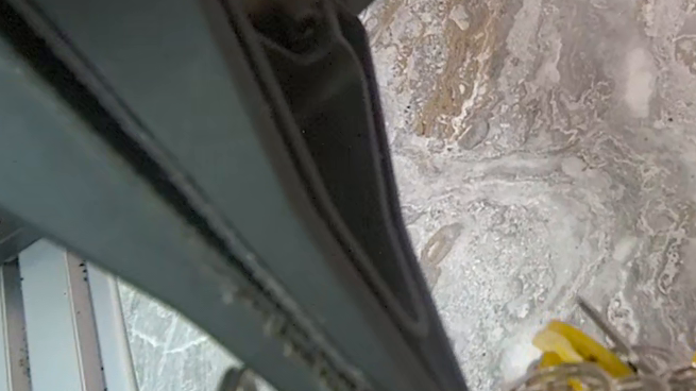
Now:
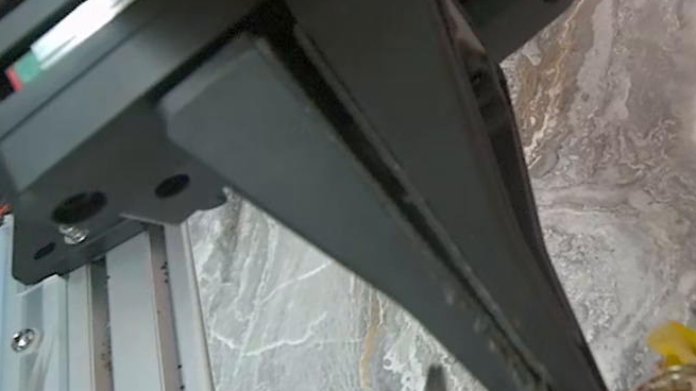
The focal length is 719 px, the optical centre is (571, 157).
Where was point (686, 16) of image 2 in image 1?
out of view
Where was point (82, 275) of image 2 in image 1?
out of view
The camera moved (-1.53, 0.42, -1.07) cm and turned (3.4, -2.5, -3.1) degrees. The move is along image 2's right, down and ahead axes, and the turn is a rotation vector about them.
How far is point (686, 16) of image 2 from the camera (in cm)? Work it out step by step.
In image 1: out of view, so can't triangulate
Estimated depth ≈ 34.4 cm
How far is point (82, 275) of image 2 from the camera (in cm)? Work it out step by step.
In image 1: out of view, so can't triangulate
Estimated depth ≈ 34.0 cm
